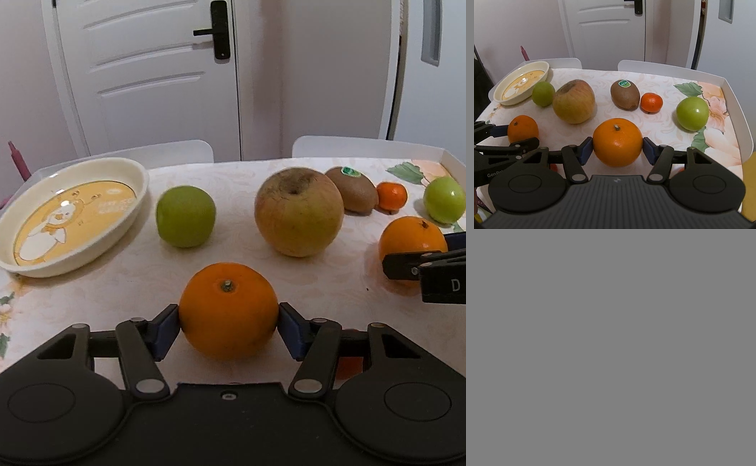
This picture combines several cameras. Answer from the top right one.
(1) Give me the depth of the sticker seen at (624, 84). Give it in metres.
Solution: It's about 0.228 metres away.
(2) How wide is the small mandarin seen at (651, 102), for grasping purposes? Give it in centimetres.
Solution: The small mandarin seen at (651, 102): about 3.8 centimetres.
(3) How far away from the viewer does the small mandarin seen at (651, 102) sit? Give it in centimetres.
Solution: 20.9 centimetres, roughly.
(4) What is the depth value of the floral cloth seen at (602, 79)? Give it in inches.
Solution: I'd say 12.1 inches.
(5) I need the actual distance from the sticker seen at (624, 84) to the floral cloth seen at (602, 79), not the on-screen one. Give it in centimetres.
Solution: That's roughly 9.6 centimetres.
